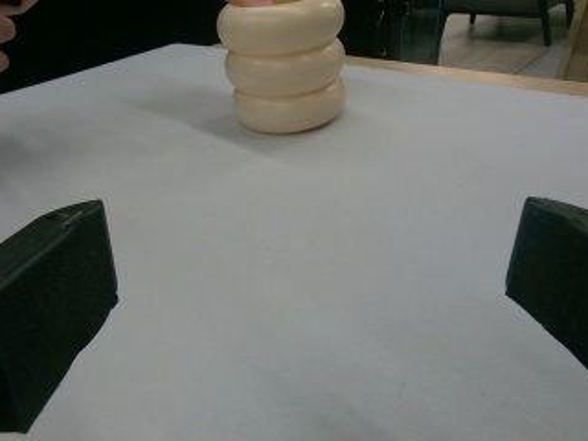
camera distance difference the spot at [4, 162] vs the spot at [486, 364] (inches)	7.8
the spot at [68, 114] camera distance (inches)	17.3
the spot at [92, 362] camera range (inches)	6.7
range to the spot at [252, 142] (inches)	13.3
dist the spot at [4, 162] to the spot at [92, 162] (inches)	3.6
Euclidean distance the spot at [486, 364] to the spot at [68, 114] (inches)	18.4
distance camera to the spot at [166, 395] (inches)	6.1
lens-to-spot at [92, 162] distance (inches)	13.2
